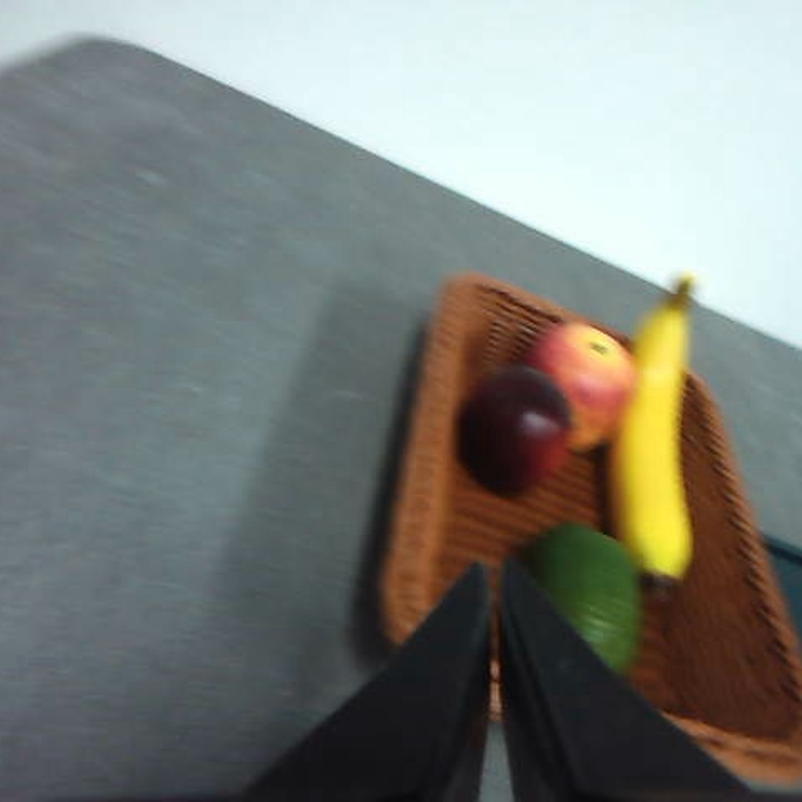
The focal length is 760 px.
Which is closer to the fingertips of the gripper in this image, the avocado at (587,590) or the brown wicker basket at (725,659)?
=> The avocado.
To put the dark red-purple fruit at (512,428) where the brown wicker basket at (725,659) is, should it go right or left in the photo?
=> Right.
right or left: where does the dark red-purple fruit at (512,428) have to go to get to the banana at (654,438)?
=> Right.
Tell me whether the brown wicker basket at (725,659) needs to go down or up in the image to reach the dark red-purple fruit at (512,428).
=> Up.
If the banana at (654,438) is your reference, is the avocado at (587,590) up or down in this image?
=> Down.
